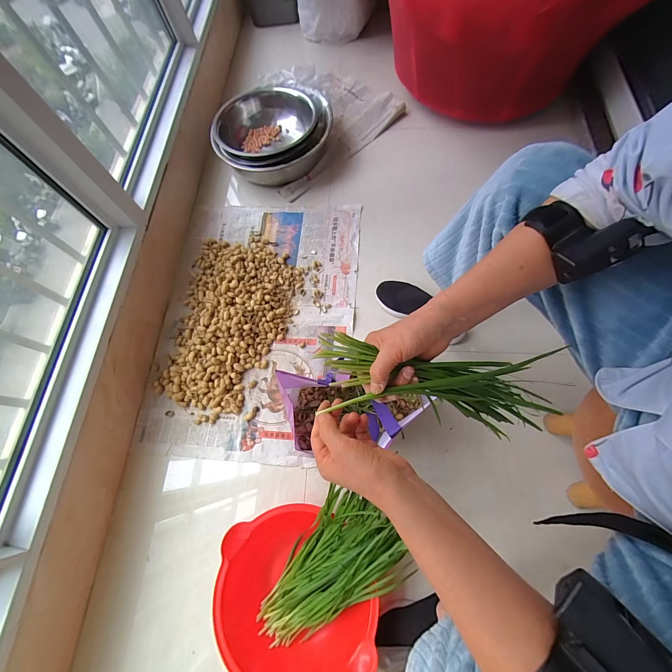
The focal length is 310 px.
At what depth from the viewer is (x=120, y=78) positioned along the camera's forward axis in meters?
0.901

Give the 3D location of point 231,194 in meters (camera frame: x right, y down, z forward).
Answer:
(-0.513, -0.691, 1.520)

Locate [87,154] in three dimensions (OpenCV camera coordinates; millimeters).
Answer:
(-522, -381, 652)

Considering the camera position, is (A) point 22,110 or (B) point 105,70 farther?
(B) point 105,70

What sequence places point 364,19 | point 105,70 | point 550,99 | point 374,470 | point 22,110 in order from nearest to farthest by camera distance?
1. point 374,470
2. point 22,110
3. point 105,70
4. point 550,99
5. point 364,19

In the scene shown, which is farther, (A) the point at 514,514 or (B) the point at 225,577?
(A) the point at 514,514

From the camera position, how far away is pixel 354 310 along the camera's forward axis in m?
0.844

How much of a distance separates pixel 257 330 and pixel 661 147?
0.756 meters

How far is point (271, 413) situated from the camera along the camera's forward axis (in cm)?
76.7

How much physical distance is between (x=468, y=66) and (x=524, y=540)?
1.191m

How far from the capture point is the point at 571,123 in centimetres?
103.8

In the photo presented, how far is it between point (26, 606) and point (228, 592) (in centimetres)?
35.2

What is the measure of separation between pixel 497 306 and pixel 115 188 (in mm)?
846

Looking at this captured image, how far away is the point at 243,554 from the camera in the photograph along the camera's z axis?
0.613 meters

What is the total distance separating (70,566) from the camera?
0.644m

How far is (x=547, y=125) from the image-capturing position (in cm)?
104.2

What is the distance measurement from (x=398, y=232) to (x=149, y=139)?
81.8 centimetres

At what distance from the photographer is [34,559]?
55.9cm

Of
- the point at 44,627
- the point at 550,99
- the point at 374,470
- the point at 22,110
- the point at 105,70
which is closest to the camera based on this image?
the point at 374,470

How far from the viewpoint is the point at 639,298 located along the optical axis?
1.166 feet

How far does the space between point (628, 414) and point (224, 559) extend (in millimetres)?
685

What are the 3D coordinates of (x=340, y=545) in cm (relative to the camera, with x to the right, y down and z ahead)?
(0.9, 39.4, 58.5)

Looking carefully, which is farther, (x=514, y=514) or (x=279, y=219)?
(x=279, y=219)
